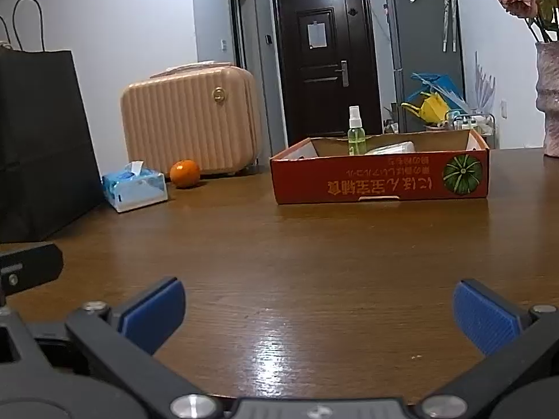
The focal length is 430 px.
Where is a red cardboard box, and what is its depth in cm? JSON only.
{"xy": [377, 182], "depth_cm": 62.4}
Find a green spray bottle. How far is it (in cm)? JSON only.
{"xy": [355, 131], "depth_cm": 80.3}
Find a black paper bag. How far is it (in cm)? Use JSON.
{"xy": [30, 140], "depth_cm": 59.1}
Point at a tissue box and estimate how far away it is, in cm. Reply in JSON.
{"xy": [134, 189], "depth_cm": 72.9}
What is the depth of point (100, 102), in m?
3.230
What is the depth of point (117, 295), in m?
0.395
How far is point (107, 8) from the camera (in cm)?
304.0
